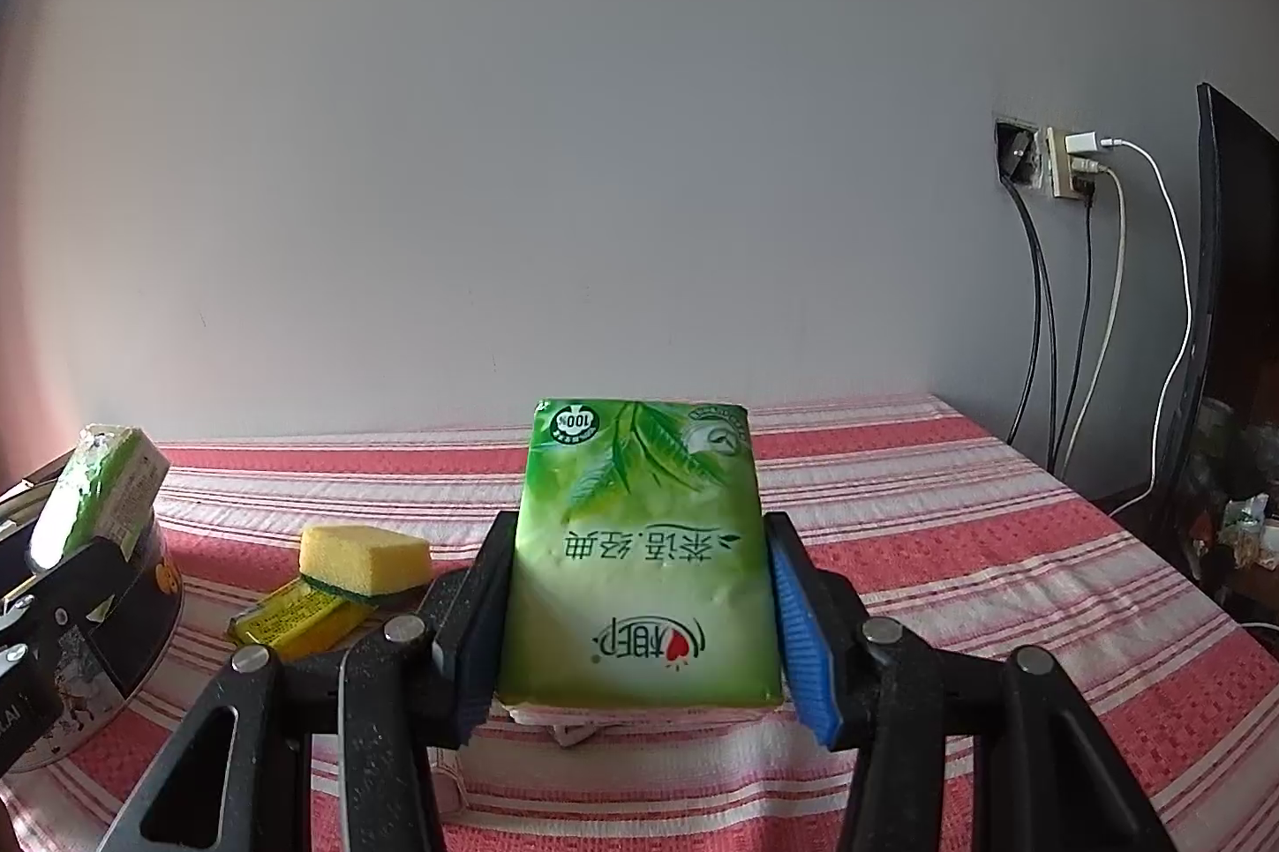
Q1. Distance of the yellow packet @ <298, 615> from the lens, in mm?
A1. 214 millimeters

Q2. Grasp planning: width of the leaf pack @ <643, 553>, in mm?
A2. 50 millimeters

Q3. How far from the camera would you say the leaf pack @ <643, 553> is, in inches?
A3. 4.0 inches

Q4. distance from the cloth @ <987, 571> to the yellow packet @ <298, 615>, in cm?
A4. 36.9 centimeters

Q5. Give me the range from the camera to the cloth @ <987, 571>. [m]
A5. 0.252 meters

